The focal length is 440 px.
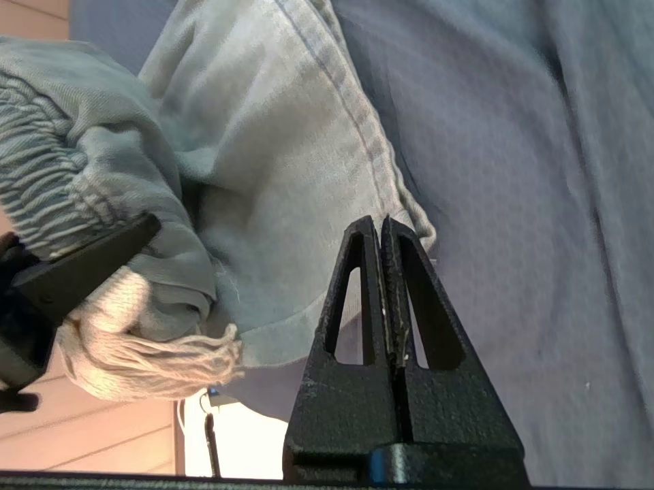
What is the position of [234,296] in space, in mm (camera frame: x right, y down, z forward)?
(-60, 33, 286)

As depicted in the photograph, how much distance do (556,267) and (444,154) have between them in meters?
0.082

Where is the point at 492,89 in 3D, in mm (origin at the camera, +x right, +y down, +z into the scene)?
(83, -78, 216)

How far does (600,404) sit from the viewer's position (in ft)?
0.638

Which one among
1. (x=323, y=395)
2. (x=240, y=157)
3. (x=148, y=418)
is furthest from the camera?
(x=148, y=418)

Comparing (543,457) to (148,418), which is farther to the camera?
(148,418)

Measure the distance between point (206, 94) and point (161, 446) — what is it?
1641 millimetres

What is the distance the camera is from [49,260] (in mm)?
216

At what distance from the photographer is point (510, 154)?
213 millimetres

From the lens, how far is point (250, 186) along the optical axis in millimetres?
297

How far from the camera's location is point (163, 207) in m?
0.242

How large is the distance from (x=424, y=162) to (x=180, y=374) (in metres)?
0.185

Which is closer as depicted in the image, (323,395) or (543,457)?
(323,395)

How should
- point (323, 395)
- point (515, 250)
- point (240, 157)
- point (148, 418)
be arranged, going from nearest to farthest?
point (323, 395) < point (515, 250) < point (240, 157) < point (148, 418)

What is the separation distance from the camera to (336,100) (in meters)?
0.243

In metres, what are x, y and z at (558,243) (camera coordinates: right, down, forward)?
(0.108, -0.001, 0.200)

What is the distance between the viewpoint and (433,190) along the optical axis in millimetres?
241

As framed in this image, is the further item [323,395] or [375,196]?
[375,196]

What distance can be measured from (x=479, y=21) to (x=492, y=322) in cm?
15.3

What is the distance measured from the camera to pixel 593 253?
18.8cm

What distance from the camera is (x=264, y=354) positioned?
27.6 cm

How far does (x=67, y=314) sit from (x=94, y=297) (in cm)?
1.5

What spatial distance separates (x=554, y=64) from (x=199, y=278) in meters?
0.217
